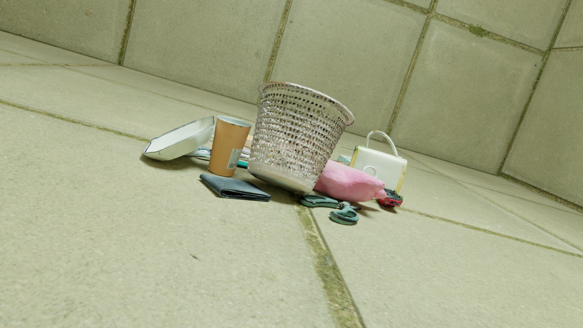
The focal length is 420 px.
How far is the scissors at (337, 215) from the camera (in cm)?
92.7
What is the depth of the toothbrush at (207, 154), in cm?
112.0
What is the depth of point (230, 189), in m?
0.830
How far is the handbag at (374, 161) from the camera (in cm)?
125.7
